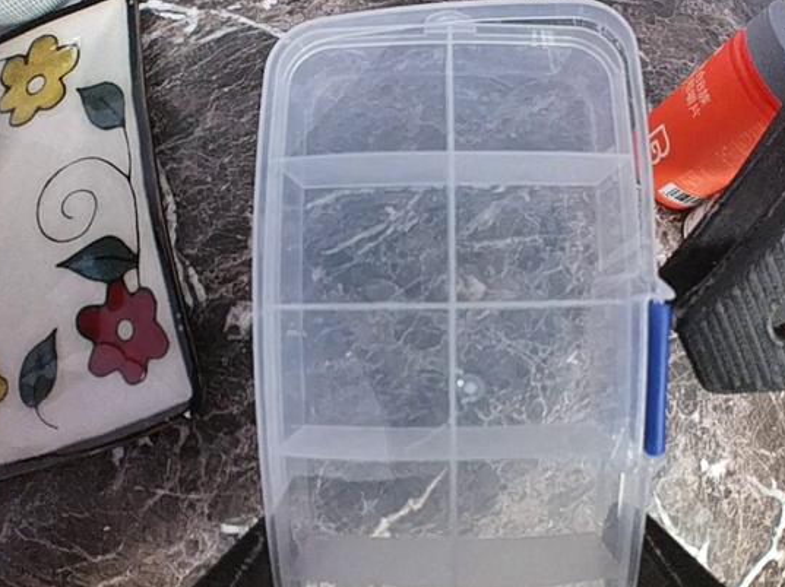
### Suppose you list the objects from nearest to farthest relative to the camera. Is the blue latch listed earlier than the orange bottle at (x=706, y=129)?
Yes.

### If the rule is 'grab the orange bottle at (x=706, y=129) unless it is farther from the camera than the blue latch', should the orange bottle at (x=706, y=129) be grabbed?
No.

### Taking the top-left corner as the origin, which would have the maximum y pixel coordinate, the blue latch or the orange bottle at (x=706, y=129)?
The blue latch.

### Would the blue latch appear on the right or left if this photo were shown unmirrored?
Right.

